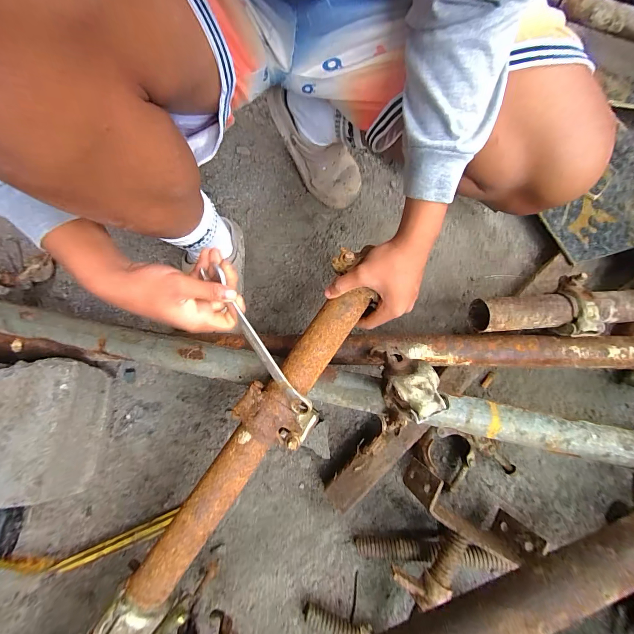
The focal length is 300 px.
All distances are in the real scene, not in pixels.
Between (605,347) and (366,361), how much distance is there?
0.336m

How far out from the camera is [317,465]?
1.625 ft

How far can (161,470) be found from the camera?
0.487m

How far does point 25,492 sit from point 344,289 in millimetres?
461

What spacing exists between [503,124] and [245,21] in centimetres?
28.3

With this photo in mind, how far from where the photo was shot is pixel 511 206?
395mm

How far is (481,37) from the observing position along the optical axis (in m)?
0.252

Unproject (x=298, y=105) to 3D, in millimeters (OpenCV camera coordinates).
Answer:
(-33, -372, 530)

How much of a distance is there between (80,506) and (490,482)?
654mm

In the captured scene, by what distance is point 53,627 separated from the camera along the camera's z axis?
0.425 m

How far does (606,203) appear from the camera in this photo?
1.995 feet

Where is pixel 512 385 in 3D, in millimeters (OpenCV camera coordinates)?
(352, 123, 542)

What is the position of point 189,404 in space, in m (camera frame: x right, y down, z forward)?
(-0.221, 0.151, 0.519)

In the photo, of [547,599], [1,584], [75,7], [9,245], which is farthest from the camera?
[9,245]

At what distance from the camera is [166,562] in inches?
13.07

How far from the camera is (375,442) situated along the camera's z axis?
0.469 metres

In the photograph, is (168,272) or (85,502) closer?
(168,272)

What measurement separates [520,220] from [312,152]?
0.467 meters

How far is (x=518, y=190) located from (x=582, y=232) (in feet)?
1.155

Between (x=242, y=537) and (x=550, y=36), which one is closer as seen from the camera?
(x=550, y=36)

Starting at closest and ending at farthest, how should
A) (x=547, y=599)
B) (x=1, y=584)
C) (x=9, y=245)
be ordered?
(x=547, y=599), (x=1, y=584), (x=9, y=245)

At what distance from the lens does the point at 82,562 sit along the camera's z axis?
0.438 metres

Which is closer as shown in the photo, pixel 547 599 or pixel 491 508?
pixel 547 599
